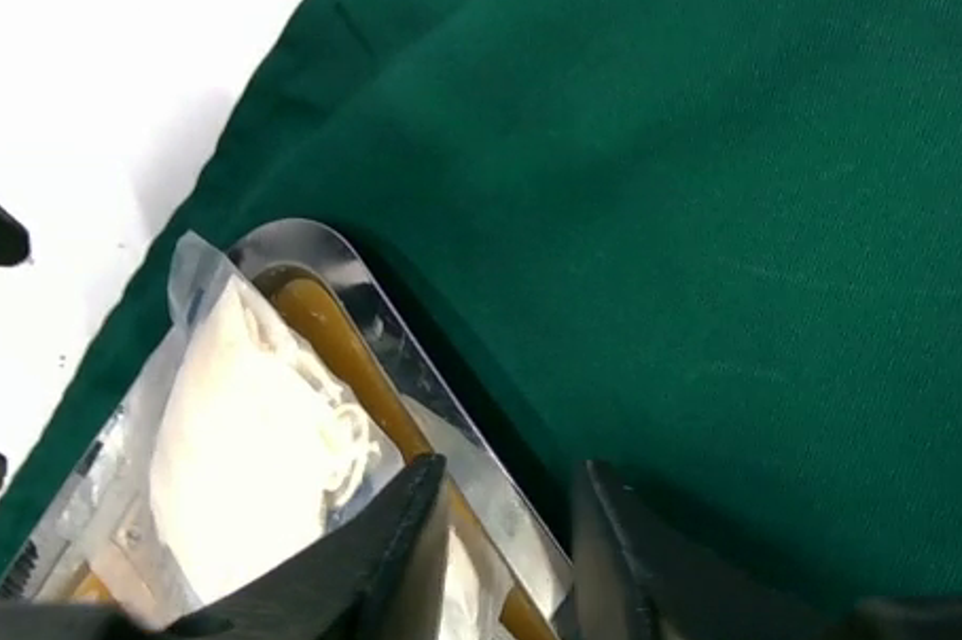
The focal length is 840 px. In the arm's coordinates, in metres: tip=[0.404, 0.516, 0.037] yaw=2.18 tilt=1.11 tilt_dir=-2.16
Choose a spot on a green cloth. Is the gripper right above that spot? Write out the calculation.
Green cloth: pixel (772, 166)
Where the gripper would land: (561, 460)
Offset right in the image ≈ 0.045 m
Offset up in the image ≈ 0.052 m
Image right, in the arm's axes = (cos(yaw), sin(yaw)) = (cos(2.18), sin(2.18)) = (-0.572, 0.820)
Image up, in the arm's axes = (-sin(yaw), cos(yaw)) = (-0.820, -0.572)
Move = offset right · image right + offset up · image up = 0.045 · (-0.572, 0.820) + 0.052 · (-0.820, -0.572) = (-0.068, 0.007) m
New position = tip + move = (0.404, 0.516) + (-0.068, 0.007) = (0.336, 0.523) m
Distance to move = √((-0.068)² + 0.007²) = 0.068 m
Lined up (within 0.02 m)? 0.068 ≥ 0.02, so no
